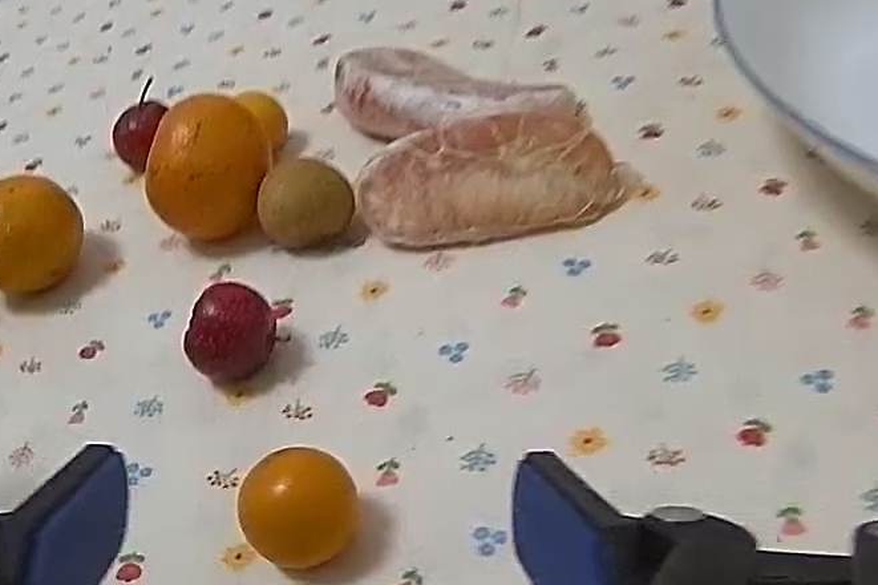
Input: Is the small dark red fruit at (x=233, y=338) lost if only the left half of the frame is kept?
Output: no
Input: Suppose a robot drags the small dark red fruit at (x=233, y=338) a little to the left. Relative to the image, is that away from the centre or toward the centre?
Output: away from the centre
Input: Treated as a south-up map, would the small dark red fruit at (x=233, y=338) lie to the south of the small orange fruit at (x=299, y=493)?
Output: yes
